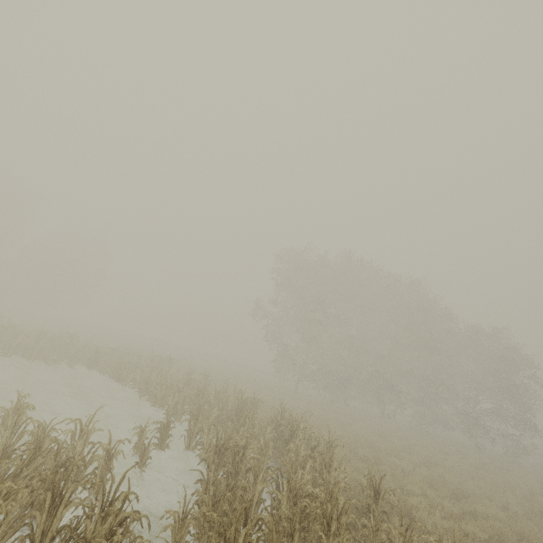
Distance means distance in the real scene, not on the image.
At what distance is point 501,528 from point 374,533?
6060mm

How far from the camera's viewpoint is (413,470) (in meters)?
14.5

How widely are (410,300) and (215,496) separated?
2875 cm

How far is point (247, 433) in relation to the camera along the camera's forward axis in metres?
10.0

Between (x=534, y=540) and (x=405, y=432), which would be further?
(x=405, y=432)

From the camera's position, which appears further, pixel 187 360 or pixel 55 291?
pixel 55 291

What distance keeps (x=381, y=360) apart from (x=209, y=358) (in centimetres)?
3136

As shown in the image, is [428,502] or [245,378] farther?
[245,378]

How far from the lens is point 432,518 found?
8922 mm

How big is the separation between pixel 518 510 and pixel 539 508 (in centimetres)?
237

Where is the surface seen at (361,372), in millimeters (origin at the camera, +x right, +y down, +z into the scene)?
(9504, 10675, 28828)

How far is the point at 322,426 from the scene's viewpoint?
60.3ft

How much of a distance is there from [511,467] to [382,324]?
15561 mm

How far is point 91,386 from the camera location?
16609mm

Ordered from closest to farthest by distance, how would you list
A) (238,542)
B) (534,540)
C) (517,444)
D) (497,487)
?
(238,542) → (534,540) → (497,487) → (517,444)

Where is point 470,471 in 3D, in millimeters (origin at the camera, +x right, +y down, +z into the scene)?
(11559, 11608, 15773)

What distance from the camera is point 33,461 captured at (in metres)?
5.73

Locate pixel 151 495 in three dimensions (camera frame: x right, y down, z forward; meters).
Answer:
(-3.34, 6.25, 7.56)

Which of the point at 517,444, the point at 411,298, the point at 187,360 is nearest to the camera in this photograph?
the point at 517,444

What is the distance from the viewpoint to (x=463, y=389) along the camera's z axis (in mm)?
30203

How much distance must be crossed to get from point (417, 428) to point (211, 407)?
25.5 m
